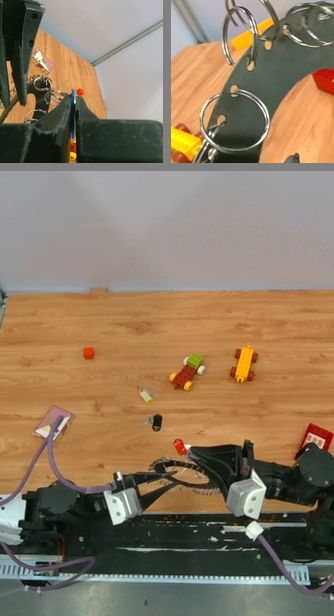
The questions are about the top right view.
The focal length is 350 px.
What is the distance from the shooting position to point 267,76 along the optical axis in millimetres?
164

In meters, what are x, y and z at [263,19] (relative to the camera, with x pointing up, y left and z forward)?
(0.155, -0.033, 0.911)

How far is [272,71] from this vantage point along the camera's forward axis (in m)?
0.164

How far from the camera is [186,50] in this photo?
987 millimetres

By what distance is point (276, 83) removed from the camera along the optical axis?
0.163 metres

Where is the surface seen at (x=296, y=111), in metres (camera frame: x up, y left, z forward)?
(-0.047, -0.070, 0.553)

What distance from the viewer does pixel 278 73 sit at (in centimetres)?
16.4

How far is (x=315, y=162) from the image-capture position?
442mm

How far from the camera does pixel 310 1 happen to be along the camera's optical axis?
0.815 m

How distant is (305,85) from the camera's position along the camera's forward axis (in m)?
0.604

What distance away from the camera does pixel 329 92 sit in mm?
549
